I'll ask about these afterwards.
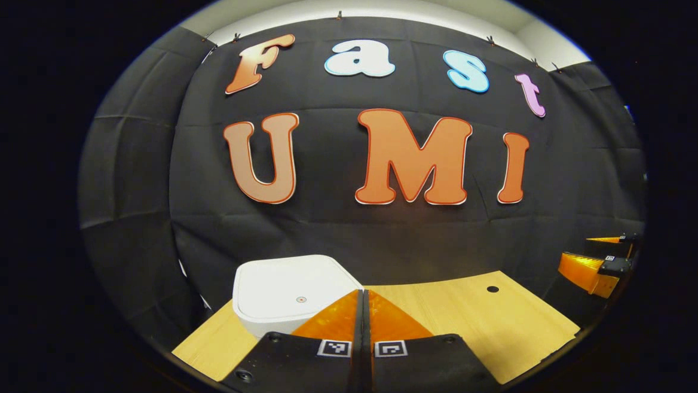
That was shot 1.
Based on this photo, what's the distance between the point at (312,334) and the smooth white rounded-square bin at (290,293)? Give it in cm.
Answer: 22.5cm.
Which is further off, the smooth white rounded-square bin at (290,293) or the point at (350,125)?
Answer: The point at (350,125).
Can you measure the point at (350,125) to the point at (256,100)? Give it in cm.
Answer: 36.5cm.
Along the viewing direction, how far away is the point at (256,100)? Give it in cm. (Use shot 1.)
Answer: 54.6cm.
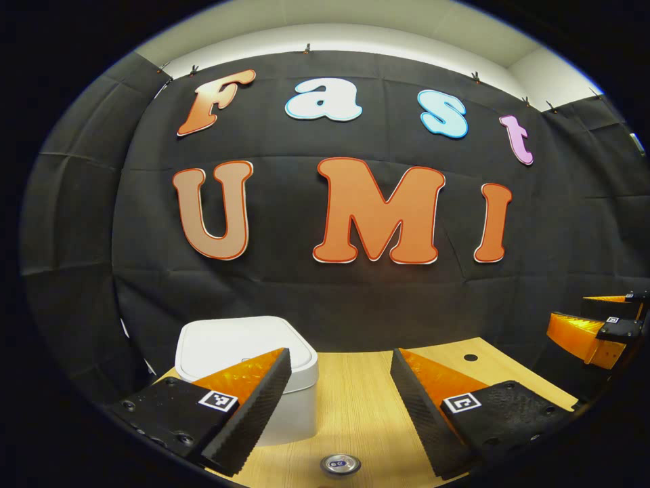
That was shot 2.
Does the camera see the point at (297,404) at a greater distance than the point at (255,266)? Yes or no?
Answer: No.
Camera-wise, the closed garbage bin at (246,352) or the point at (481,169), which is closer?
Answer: The closed garbage bin at (246,352).
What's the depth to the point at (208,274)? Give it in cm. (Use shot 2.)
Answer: 65.7cm.
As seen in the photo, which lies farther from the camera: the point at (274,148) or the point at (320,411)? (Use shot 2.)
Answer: The point at (274,148).
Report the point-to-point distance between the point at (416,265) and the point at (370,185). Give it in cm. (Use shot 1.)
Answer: 40.1cm.
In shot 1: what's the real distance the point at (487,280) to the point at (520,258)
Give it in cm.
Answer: 24.8cm.
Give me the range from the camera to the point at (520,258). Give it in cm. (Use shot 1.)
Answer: 61.9cm.
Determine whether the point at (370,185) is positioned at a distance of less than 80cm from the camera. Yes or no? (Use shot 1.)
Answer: Yes.
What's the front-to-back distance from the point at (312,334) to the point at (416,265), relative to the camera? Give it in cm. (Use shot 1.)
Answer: 58.5cm.
